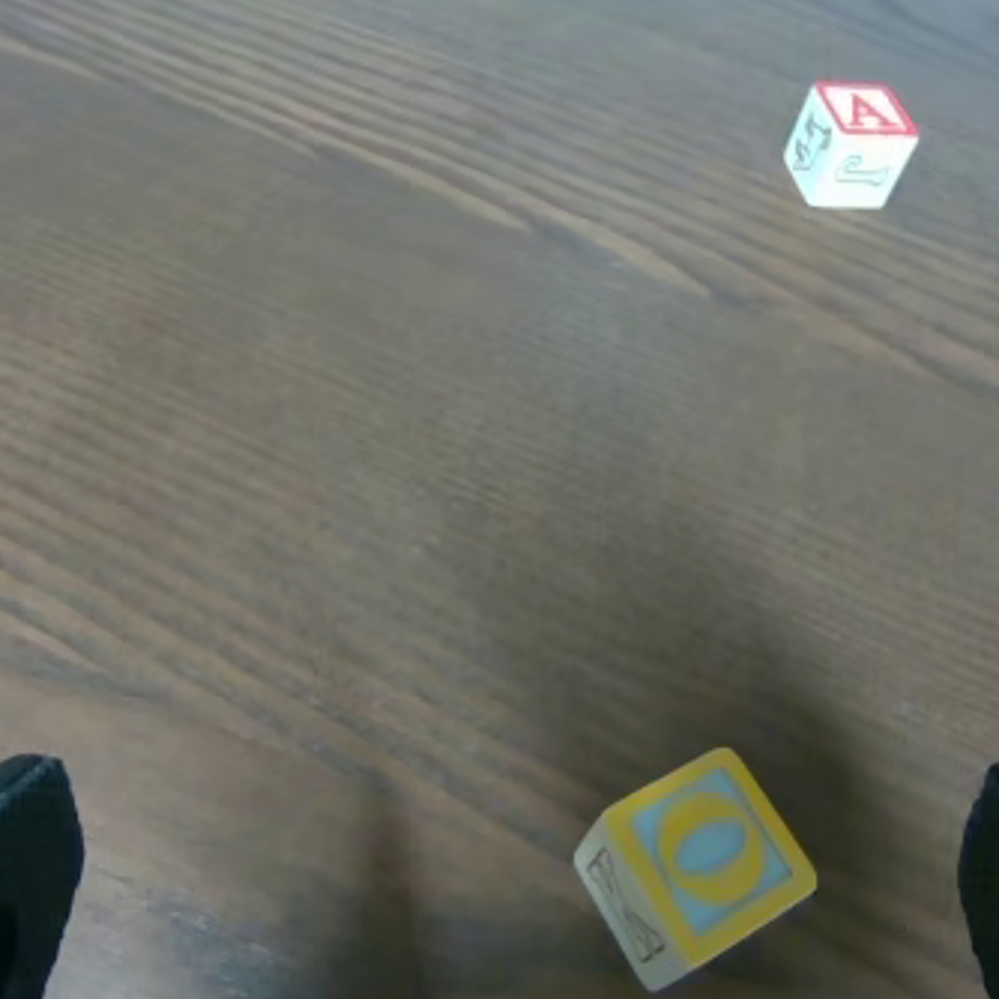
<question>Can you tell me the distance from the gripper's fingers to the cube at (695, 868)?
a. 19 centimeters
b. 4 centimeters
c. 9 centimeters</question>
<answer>c.</answer>
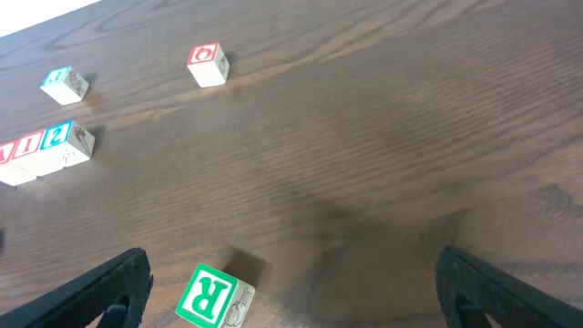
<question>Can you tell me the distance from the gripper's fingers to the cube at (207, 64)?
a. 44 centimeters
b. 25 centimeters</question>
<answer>b.</answer>
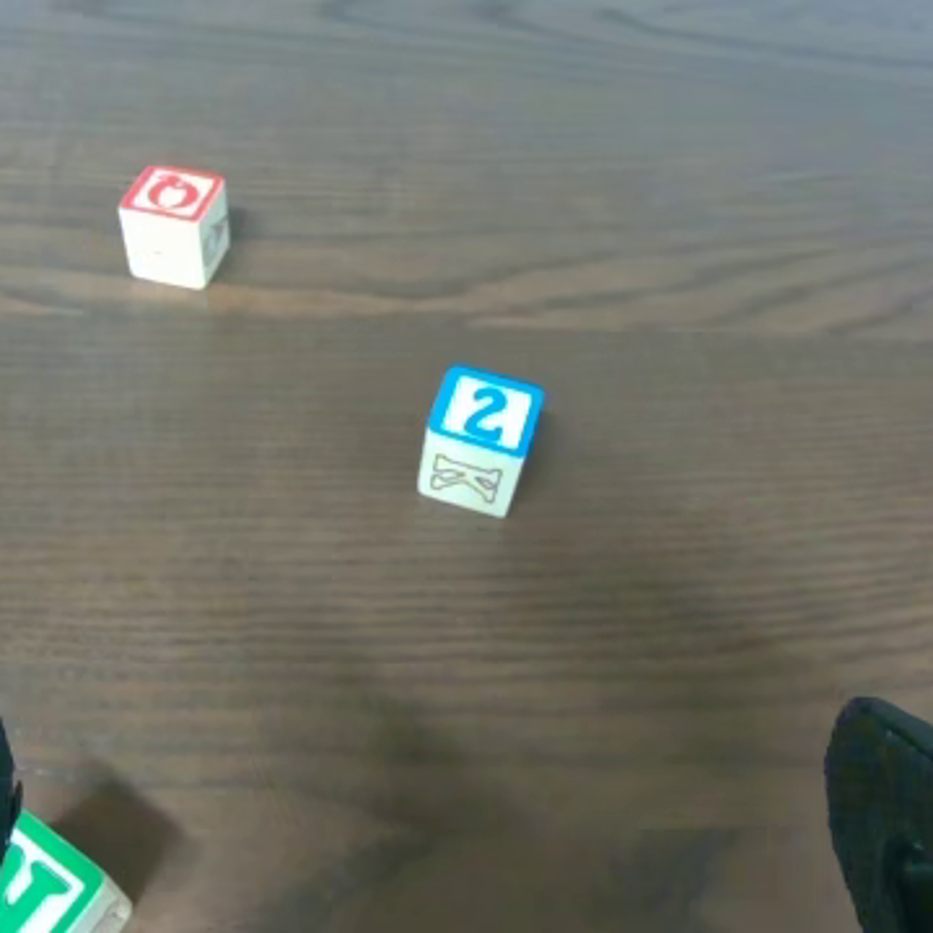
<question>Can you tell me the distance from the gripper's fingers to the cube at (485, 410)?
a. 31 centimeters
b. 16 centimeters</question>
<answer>b.</answer>
